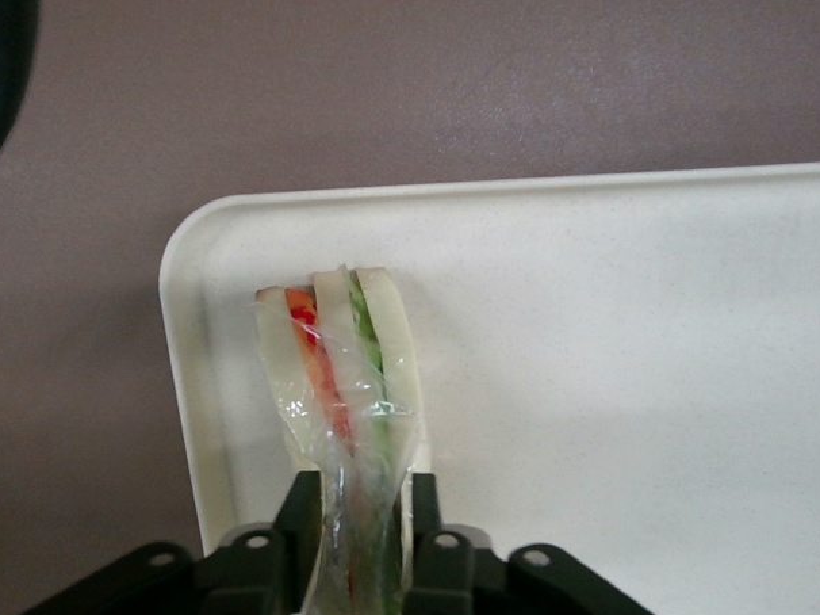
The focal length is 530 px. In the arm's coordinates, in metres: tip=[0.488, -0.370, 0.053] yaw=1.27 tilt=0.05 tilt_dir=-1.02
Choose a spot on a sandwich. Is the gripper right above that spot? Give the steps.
Sandwich: pixel (338, 394)
Where the gripper would land: (367, 500)
Error right in the picture ~ -0.009 m
Error up in the picture ~ 0.033 m
Picture right, in the arm's axes = (cos(yaw), sin(yaw)) = (cos(1.27), sin(1.27)) = (0.296, 0.955)
Picture up, in the arm's axes = (-sin(yaw), cos(yaw)) = (-0.955, 0.296)
Move = error right * picture right + error up * picture up = -0.009 * (0.296, 0.955) + 0.033 * (-0.955, 0.296) = (-0.034, 0.001) m
Target = tip + move = (0.488, -0.370) + (-0.034, 0.001) = (0.454, -0.369) m
Length of the move = sqrt((-0.034)**2 + 0.001**2) = 0.034 m
Lined up (within 0.02 m)? 0.034 >= 0.02, so no
